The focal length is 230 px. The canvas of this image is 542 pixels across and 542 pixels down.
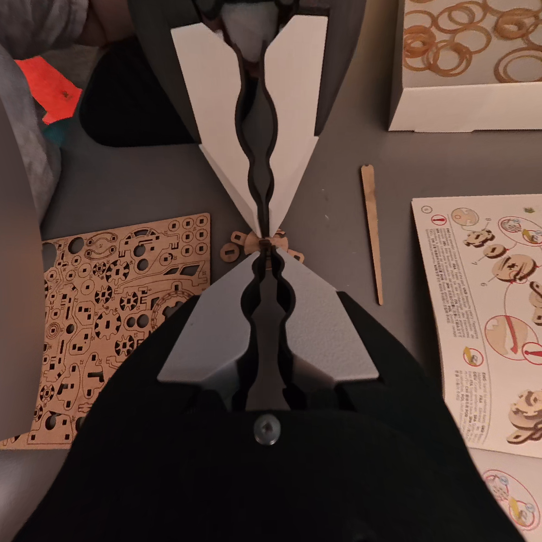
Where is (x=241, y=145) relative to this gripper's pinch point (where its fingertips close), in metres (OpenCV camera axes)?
(-0.013, -0.051, -0.037)

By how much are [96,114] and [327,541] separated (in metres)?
0.331

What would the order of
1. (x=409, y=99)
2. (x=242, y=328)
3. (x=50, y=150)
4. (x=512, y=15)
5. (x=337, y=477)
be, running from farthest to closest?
1. (x=50, y=150)
2. (x=512, y=15)
3. (x=409, y=99)
4. (x=242, y=328)
5. (x=337, y=477)

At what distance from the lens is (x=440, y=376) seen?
13.2 cm

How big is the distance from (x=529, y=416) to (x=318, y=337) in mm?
122

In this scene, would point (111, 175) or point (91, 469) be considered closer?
point (91, 469)

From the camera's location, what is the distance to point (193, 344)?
0.075 meters

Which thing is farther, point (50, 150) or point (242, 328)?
point (50, 150)

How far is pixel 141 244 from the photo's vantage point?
192 mm

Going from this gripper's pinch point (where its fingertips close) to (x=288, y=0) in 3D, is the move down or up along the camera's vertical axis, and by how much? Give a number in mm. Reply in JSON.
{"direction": "up", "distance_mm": 89}

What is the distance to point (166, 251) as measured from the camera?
0.609 feet

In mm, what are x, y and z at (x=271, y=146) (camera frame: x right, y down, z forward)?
(0, -67, 121)

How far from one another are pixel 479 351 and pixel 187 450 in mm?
143

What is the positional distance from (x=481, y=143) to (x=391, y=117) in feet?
0.214

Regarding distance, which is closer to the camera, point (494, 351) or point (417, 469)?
point (417, 469)

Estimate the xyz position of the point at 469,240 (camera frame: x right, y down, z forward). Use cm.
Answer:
(12.3, -1.9, 14.1)

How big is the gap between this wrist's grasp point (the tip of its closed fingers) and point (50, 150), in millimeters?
250

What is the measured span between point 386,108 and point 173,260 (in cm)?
21.2

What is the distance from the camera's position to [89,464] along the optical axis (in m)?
0.048

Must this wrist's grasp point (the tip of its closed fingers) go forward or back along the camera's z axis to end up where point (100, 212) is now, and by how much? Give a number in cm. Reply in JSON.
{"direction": "forward", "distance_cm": 5.9}

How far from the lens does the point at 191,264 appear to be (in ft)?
0.585

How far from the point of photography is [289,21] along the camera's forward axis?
0.089m

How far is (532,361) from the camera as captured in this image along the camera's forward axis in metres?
0.112

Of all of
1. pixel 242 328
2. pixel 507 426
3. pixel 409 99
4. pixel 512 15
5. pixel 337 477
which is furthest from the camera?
pixel 512 15

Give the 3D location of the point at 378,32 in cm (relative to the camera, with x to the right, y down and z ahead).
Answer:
(9.8, -21.6, 20.6)

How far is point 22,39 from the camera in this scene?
0.200 m

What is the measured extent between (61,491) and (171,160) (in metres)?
0.229
